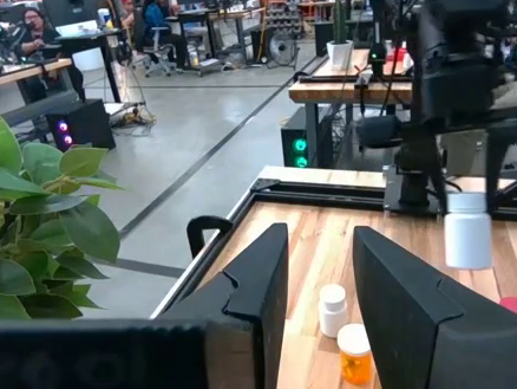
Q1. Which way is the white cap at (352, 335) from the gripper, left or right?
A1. Right.

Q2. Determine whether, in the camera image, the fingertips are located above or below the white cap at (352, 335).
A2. Above.

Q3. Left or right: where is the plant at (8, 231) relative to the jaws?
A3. Left.

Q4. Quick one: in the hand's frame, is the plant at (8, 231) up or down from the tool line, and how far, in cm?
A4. 4.0 cm down.

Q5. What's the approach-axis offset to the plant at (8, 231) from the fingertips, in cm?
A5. About 8.4 cm.

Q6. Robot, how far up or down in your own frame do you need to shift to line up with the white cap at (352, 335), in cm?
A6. 29.4 cm down.

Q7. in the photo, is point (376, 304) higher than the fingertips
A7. No.

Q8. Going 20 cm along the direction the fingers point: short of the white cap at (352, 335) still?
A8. Yes.

